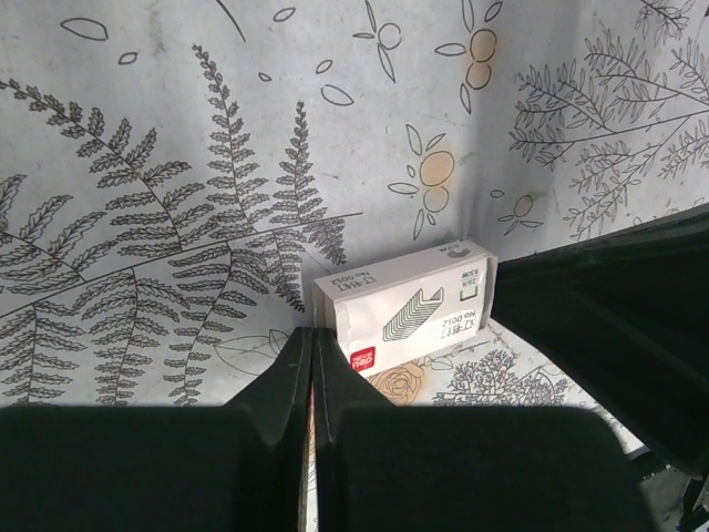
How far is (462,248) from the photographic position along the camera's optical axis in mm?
156

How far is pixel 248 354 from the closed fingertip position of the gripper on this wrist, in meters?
0.021

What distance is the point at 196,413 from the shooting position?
3.3 centimetres

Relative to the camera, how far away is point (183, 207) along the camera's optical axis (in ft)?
0.386

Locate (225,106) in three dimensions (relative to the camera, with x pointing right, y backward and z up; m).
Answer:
(-0.031, -0.113, 0.038)

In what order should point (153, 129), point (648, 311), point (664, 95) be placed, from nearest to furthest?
point (153, 129)
point (648, 311)
point (664, 95)

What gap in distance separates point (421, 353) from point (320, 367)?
5.6 centimetres

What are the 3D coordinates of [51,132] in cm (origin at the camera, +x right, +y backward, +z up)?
(-6.6, -9.8, 2.9)

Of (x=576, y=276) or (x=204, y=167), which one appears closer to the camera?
(x=204, y=167)

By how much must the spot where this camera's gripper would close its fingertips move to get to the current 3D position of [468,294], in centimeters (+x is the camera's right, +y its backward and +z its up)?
(4.8, -0.4, 1.1)

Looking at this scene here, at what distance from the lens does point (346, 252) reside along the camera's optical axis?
146 mm

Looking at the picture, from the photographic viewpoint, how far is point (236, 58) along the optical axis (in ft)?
0.362

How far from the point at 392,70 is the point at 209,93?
5.0 cm

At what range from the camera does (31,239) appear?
104 mm

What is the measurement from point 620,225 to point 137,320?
190 mm

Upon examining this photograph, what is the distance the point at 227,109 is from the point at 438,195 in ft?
0.235

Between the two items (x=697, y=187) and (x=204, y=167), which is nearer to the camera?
(x=204, y=167)

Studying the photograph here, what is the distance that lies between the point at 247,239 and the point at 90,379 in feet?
0.187

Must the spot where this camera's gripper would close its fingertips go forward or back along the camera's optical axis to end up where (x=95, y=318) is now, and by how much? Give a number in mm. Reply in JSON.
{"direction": "back", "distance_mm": 31}

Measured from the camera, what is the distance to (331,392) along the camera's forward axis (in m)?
0.089

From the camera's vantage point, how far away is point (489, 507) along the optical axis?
1.19 inches

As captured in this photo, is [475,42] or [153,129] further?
[475,42]

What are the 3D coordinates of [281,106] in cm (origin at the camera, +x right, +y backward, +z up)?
(-1.9, -12.0, 4.0)

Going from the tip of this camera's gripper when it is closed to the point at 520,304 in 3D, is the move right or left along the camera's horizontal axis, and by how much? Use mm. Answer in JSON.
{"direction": "right", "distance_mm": 66}

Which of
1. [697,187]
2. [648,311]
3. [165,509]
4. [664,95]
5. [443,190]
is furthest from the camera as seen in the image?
[697,187]

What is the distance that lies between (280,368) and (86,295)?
5.5 centimetres

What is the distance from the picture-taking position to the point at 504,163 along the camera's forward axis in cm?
16.2
